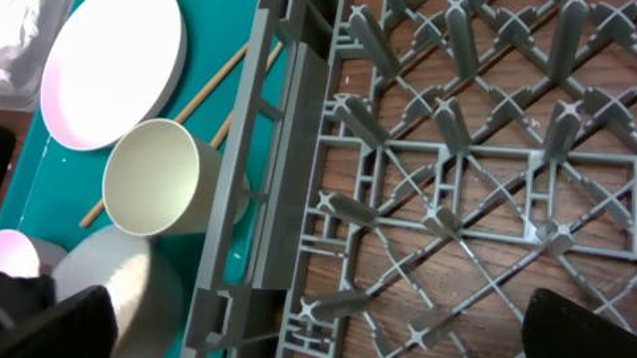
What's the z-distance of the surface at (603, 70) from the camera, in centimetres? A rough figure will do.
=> Around 25 cm.
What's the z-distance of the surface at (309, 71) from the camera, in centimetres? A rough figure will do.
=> Around 29 cm.
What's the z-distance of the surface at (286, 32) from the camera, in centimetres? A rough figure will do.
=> Around 27 cm.
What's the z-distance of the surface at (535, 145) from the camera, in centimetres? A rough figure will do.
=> Around 26 cm.
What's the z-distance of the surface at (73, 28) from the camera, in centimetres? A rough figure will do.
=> Around 44 cm.
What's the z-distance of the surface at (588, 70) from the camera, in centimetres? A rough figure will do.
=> Around 25 cm.
